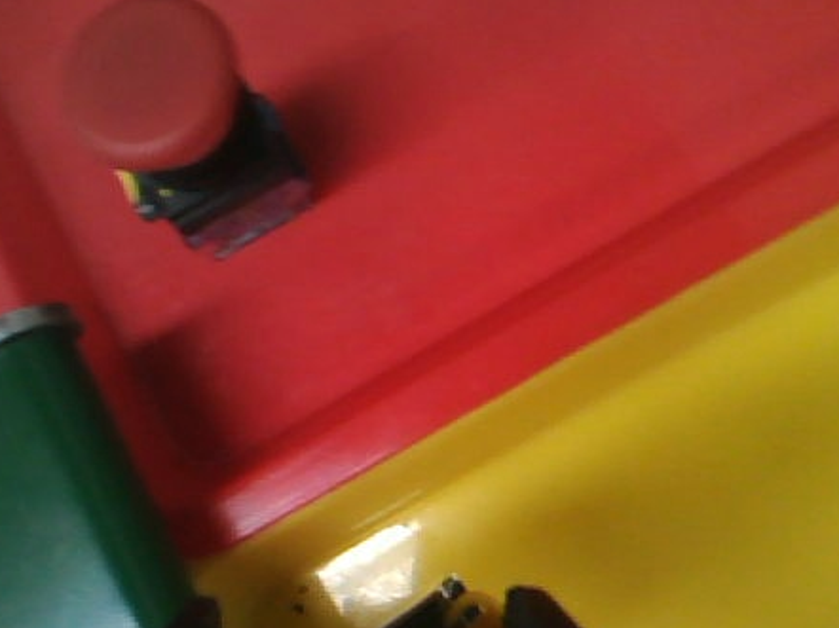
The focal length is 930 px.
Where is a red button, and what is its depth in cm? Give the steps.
Pixel: (152, 82)
Opposite edges: (65, 81), (240, 81)
Size in the image = 240 − 65 = 175 px
Physical size ≈ 3.6 cm
Distance from the camera = focal length × physical size ÷ size in the image = 930 × 3.6 ÷ 175 = 19.1 cm
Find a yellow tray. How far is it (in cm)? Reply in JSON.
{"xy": [735, 482], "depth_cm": 23.7}
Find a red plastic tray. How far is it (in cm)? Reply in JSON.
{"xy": [541, 154], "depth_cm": 25.3}
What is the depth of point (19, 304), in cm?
23.7
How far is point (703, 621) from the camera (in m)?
0.235
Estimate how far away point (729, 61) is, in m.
0.249
